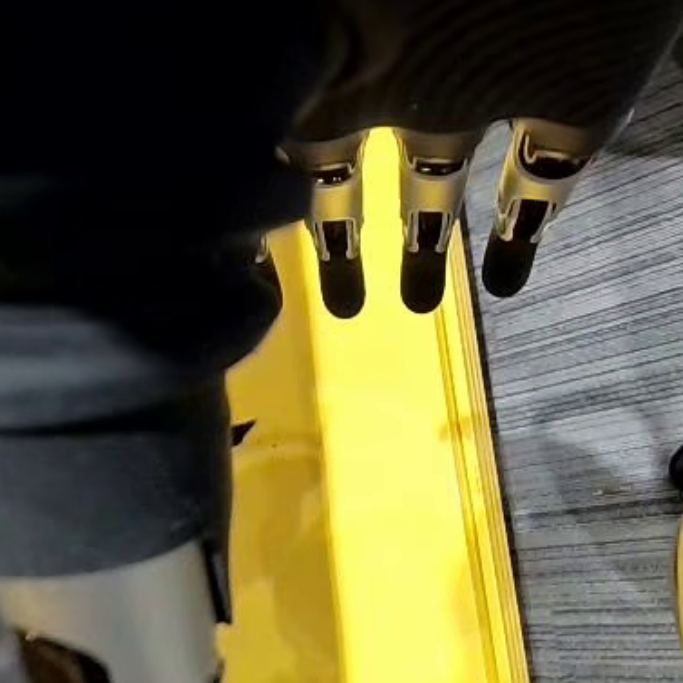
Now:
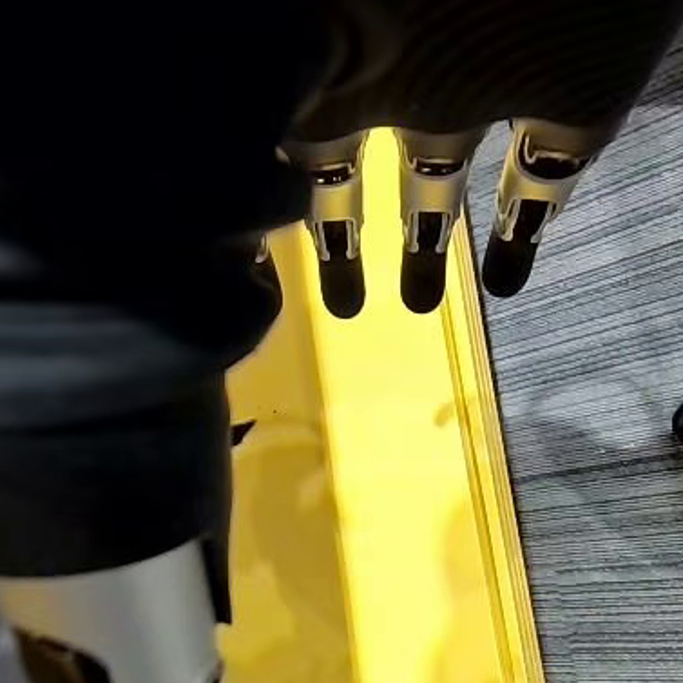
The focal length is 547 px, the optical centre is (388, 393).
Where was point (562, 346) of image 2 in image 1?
[560, 387]
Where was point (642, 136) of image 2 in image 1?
[641, 186]
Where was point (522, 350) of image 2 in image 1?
[520, 389]
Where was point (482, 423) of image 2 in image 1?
[478, 464]
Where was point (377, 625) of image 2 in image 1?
[370, 663]
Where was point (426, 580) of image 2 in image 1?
[419, 619]
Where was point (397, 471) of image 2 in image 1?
[394, 509]
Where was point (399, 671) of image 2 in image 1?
out of view
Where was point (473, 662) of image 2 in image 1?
out of view
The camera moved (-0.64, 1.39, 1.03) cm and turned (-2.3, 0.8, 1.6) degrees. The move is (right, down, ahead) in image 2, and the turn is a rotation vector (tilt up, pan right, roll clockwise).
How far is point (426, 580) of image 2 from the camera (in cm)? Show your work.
In image 1: (419, 619)
Lens distortion: small
Corrected for the turn = (419, 619) rotated by (2.3, -0.8, -1.6) degrees = (417, 593)
Shift in y = 593 - 580 = 13 px
Pixels from centre = 593 - 393 = 200 px
Depth = (focal length · move down - pixels from centre · move ahead) / shift = (547 · 1.39 - 200 · 1.03) / 13 = (760.33 - 206) / 13 = 554.33 / 13 = 42.6 cm
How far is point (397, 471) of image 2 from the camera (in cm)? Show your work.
In image 1: (394, 509)
Lens distortion: small
Corrected for the turn = (394, 509) rotated by (2.3, -0.8, -1.6) degrees = (389, 486)
Shift in y = 486 - 471 = 15 px
Pixels from centre = 486 - 393 = 93 px
Depth = (focal length · move down - pixels from centre · move ahead) / shift = (547 · 1.39 - 93 · 1.03) / 15 = (760.33 - 95.79) / 15 = 664.54 / 15 = 44.3 cm
